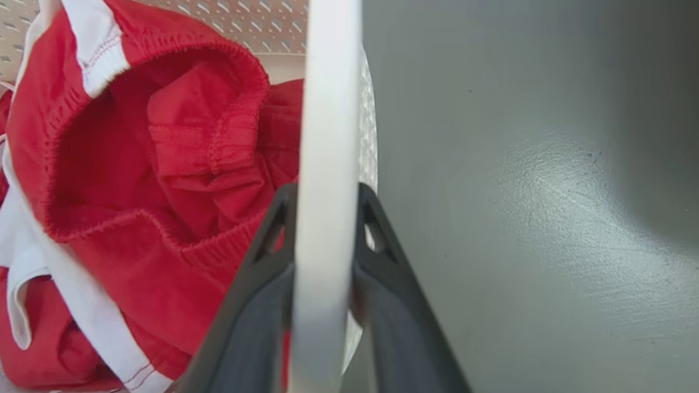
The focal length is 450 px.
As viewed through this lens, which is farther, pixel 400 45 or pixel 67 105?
pixel 400 45

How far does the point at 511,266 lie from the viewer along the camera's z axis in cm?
23.9

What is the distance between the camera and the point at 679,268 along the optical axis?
0.223m

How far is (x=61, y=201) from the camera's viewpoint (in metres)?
0.181

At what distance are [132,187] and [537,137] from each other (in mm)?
204

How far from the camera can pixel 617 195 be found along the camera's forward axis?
23.0 cm

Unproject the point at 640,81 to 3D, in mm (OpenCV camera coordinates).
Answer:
(147, -59, 234)

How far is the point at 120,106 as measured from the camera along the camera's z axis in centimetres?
18.0

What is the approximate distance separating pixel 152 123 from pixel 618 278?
22.7 centimetres

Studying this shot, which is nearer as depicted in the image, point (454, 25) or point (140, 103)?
point (140, 103)

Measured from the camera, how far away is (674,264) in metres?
0.223

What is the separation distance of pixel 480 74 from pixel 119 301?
0.217 meters

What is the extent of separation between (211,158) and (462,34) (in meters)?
0.160

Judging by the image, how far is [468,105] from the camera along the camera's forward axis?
0.249 m

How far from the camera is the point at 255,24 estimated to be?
8.32 inches

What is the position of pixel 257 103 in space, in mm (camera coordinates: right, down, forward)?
(-40, -40, 189)

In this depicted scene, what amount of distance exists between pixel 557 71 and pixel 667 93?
0.054 m

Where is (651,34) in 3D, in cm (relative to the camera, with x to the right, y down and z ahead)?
(15.6, -8.4, 23.6)

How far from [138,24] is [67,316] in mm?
142

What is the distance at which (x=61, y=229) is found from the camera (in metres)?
0.181

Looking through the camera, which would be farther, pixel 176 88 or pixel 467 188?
pixel 467 188
